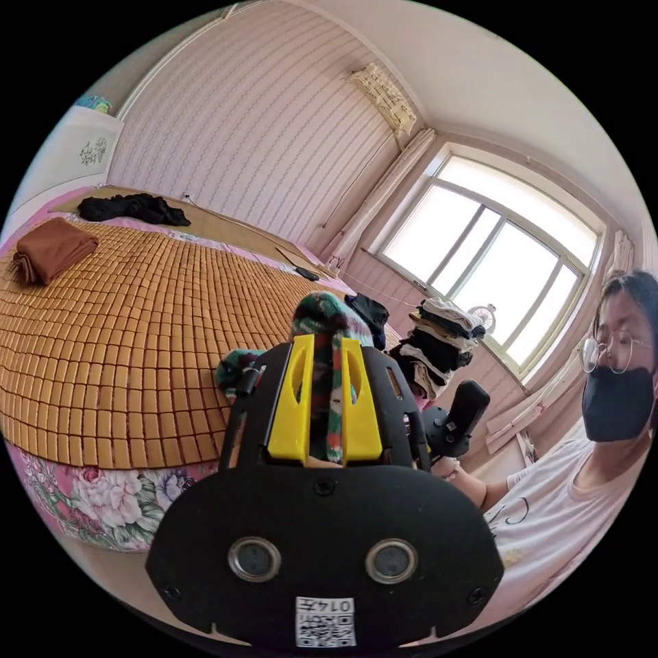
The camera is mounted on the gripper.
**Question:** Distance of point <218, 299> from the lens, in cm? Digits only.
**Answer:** 49.8

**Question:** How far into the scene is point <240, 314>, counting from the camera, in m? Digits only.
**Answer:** 0.511

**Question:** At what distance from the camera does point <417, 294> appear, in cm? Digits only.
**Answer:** 182.2

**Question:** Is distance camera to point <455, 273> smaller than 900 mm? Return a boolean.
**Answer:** false

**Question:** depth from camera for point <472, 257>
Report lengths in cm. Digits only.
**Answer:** 160.6

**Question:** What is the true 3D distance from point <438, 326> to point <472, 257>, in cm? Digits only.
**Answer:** 154.6

